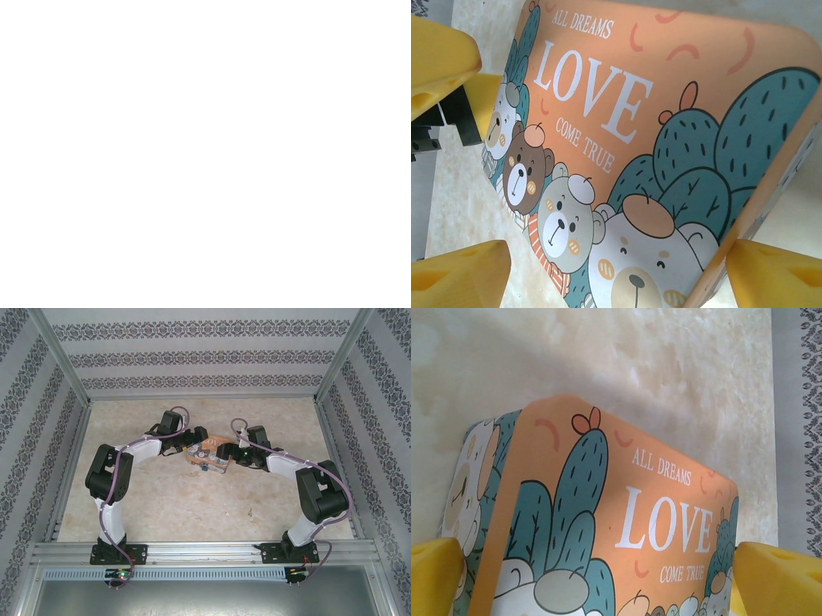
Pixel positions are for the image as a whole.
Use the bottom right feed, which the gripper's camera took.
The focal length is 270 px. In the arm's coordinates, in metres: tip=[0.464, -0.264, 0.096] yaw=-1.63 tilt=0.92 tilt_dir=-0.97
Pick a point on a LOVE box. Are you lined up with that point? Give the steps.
LOVE box: pixel (607, 522)
Going straight down, the gripper lands at: (591, 552)
Error right in the image ~ 0.008 m
Error up in the image ~ 0.010 m
Image right, in the arm's axes = (cos(yaw), sin(yaw)) = (cos(-1.63), sin(-1.63)) = (-0.059, -0.998)
Image up, in the arm's axes = (-sin(yaw), cos(yaw)) = (0.998, -0.059)
Move = error right * image right + error up * image up = 0.008 * (-0.059, -0.998) + 0.010 * (0.998, -0.059) = (0.010, -0.009) m
Target = tip + move = (0.464, -0.264) + (0.010, -0.009) = (0.474, -0.273) m
Length of the move = sqrt(0.010**2 + (-0.009)**2) = 0.013 m
Lined up (within 0.02 m)? 0.013 < 0.02, so yes
